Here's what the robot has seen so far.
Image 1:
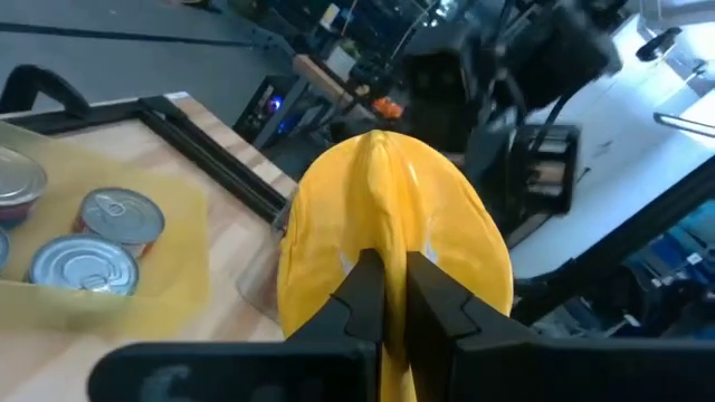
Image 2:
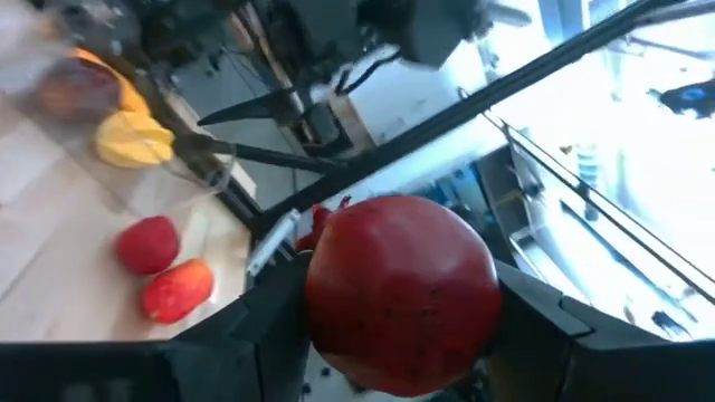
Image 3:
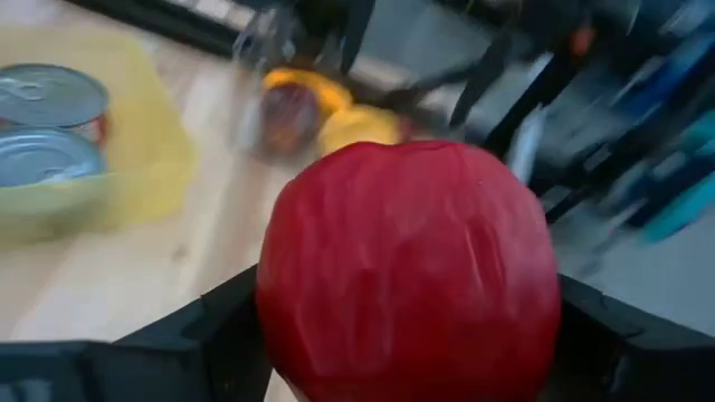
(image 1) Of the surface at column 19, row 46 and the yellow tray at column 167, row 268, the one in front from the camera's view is the yellow tray at column 167, row 268.
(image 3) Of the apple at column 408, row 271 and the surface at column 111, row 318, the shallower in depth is the apple at column 408, row 271.
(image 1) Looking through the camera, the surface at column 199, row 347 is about 0.035 m away.
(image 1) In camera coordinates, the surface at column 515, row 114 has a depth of 0.284 m.
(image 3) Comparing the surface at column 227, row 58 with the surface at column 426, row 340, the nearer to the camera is the surface at column 426, row 340.
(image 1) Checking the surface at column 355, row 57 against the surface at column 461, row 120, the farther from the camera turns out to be the surface at column 355, row 57.
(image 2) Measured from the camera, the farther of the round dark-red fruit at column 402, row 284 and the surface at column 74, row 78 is the surface at column 74, row 78.
